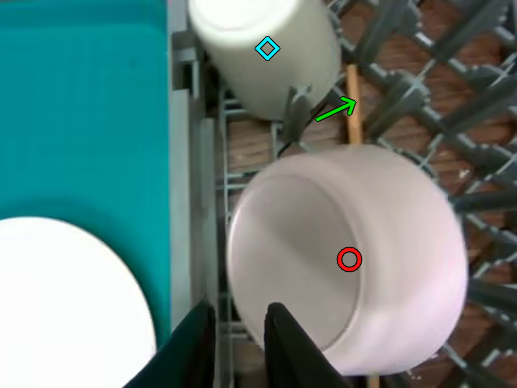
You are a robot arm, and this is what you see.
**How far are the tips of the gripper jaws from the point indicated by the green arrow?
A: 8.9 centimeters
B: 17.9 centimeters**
B

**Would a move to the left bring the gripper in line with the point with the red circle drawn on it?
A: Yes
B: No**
B

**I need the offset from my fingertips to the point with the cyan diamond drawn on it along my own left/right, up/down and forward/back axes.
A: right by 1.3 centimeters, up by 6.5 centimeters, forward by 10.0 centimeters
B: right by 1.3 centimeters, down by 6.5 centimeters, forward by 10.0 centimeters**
A

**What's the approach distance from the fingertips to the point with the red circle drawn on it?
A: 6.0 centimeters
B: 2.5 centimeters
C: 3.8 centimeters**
C

